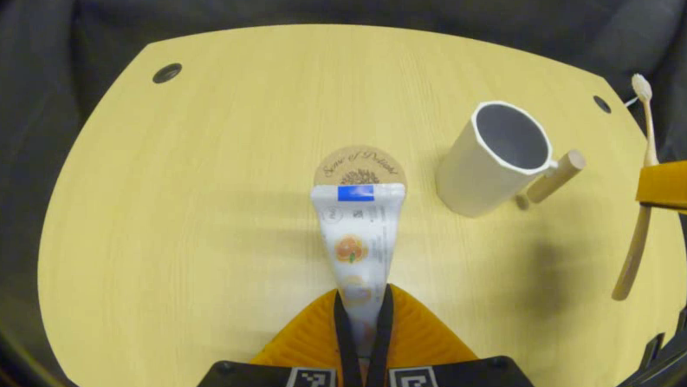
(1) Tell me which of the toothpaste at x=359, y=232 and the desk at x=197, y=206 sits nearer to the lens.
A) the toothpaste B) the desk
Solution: A)
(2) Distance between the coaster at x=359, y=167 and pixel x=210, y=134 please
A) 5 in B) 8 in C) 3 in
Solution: B)
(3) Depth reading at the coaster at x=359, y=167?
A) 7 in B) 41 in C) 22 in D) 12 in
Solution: D)
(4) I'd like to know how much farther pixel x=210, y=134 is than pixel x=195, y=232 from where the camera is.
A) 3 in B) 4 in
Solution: A)
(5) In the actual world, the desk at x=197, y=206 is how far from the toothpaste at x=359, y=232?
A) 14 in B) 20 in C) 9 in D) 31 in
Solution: C)
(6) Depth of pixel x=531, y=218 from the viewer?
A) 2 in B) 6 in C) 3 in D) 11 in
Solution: D)
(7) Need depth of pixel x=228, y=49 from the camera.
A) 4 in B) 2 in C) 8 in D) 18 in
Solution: D)
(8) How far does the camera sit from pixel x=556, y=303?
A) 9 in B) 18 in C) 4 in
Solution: A)
